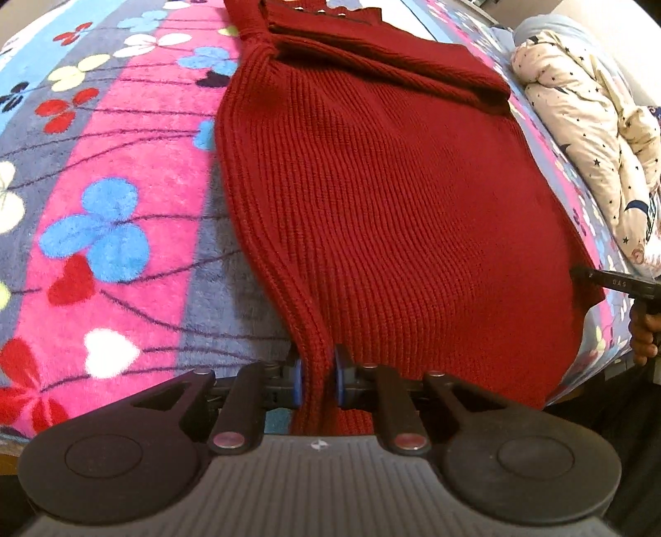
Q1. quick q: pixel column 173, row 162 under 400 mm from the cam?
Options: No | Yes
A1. Yes

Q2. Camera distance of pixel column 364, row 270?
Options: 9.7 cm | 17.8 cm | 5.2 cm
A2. 17.8 cm

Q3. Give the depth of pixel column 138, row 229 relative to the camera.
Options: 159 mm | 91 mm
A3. 159 mm

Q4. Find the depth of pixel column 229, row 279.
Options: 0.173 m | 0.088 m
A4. 0.173 m

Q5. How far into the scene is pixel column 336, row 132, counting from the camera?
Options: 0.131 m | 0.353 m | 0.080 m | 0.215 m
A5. 0.215 m

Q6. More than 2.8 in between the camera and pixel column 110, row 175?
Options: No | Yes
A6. Yes

